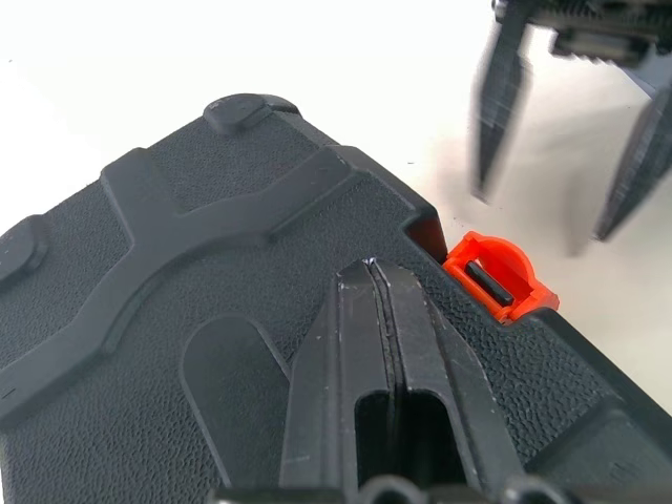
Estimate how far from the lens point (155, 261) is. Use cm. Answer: 12.6 centimetres
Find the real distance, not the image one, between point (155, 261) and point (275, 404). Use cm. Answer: 6.1 centimetres
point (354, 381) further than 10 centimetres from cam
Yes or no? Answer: no
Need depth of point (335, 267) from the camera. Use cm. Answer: 11.1 centimetres
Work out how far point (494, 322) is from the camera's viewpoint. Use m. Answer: 0.091 metres
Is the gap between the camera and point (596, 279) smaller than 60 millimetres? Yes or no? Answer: no
